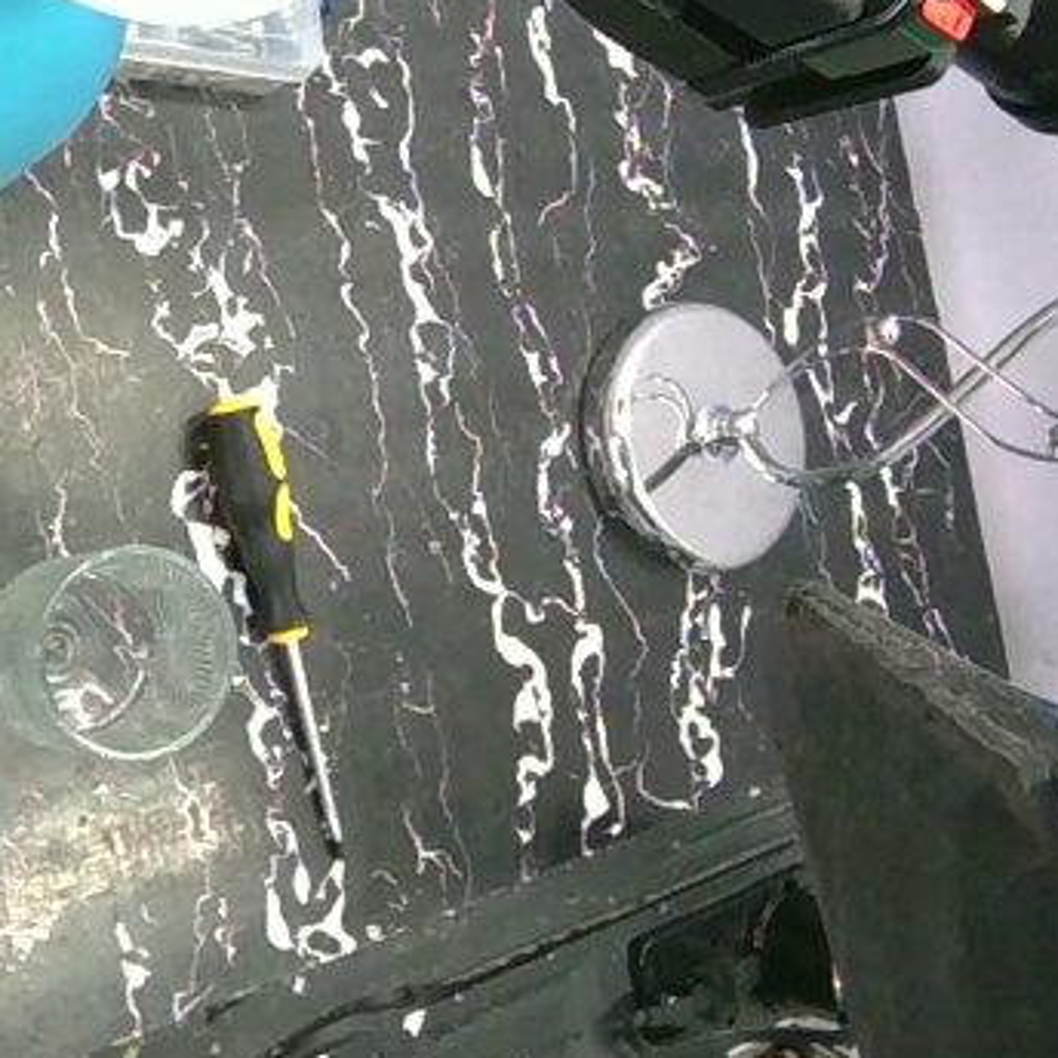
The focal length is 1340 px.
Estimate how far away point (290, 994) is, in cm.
55.9
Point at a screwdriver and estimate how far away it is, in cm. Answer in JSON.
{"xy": [244, 441], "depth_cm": 54.7}
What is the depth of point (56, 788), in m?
0.51
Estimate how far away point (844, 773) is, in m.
0.12
